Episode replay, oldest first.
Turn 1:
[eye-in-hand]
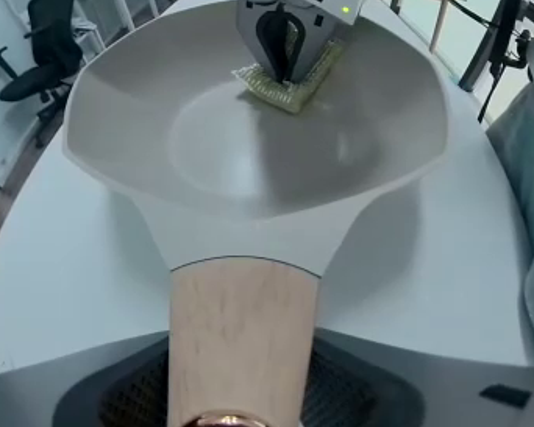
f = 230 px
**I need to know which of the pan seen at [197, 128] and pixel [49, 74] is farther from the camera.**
Pixel [49, 74].

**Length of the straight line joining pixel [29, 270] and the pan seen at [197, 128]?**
Looks like 23.2 cm.

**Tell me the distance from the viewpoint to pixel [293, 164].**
Maybe 21.9 cm.

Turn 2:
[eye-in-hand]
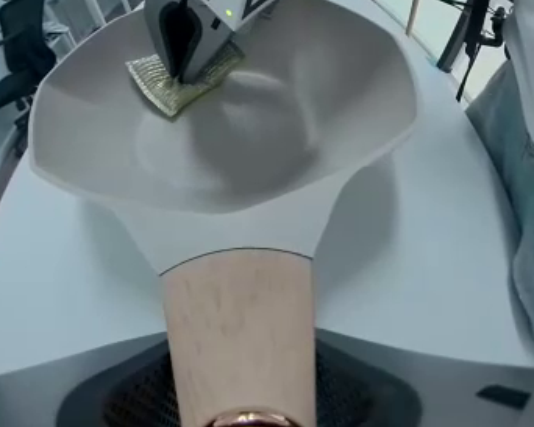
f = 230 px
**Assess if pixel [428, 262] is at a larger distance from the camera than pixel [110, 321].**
yep

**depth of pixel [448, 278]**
Approximately 17.5 cm.

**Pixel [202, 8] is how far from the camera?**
Pixel [202, 8] sits about 15.8 cm away.

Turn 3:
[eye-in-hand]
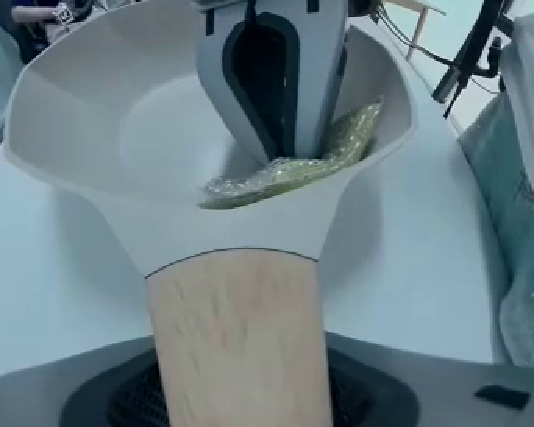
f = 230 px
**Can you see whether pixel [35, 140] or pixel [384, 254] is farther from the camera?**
pixel [384, 254]

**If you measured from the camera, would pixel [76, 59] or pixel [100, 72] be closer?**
It looks like pixel [76, 59] is nearer.

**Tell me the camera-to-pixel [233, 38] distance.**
Its depth is about 12.1 cm.

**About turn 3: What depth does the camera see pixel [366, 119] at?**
Somewhere near 12.7 cm.

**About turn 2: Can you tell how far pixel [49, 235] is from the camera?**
About 17.1 cm from the camera.

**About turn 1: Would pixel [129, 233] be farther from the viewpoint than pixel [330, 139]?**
nope

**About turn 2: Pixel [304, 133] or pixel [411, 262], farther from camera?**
Pixel [304, 133] is deeper.

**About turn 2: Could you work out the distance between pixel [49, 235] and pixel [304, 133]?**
~27.6 cm

